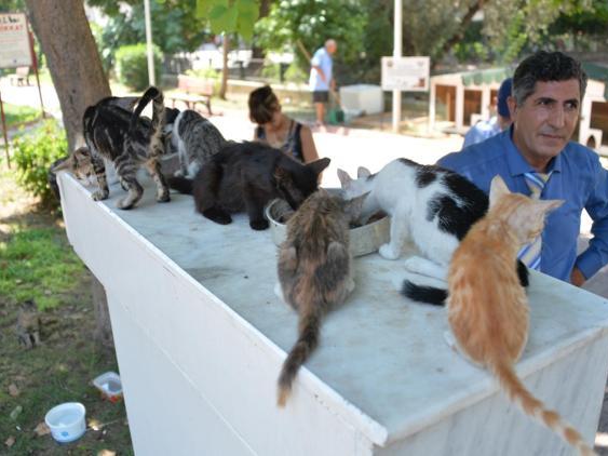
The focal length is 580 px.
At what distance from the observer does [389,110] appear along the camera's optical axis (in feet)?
55.5

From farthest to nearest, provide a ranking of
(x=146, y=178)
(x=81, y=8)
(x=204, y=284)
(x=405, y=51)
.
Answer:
1. (x=405, y=51)
2. (x=81, y=8)
3. (x=146, y=178)
4. (x=204, y=284)

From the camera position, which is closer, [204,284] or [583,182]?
[204,284]

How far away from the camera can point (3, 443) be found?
431 centimetres

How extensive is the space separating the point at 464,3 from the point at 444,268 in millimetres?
17600

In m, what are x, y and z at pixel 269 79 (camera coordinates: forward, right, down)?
(20.21, -1.20, -5.16)

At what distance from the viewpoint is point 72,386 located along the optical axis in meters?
4.99

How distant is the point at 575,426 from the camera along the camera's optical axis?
1735 millimetres

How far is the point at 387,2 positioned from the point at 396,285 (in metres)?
18.4

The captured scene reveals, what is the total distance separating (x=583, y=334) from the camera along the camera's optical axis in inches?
60.9

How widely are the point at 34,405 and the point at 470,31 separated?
21.9m

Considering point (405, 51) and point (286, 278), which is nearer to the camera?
point (286, 278)

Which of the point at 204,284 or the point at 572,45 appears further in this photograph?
the point at 572,45

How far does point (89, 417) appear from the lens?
464 cm

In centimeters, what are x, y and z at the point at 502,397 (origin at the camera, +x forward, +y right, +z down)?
(144, 49, 42)

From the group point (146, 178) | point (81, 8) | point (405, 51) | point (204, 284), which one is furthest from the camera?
point (405, 51)

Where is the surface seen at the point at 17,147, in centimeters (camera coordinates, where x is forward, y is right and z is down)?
(896, -442, -124)

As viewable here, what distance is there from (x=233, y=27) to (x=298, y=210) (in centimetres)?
106

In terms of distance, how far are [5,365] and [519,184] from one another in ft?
15.6

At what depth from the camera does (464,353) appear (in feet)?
4.67

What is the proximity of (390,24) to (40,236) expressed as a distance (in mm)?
13995

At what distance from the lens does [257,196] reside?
2.44 m

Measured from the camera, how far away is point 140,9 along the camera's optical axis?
2360 centimetres
